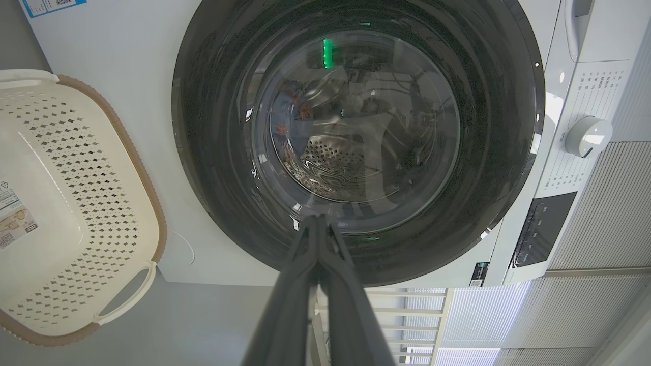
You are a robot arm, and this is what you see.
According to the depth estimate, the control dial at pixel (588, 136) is 288 mm from the camera.
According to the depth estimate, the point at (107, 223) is 400 mm from the camera.
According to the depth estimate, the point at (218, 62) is 277 mm from the camera.
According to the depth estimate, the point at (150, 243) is 395 mm from the camera.
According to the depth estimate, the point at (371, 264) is 394 mm from the camera.
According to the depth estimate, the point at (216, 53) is 272 mm from the camera.
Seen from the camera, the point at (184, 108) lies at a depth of 306 mm.
